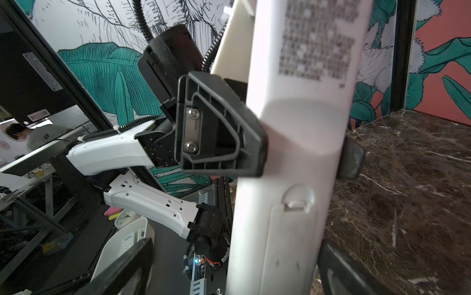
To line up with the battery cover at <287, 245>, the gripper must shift right.
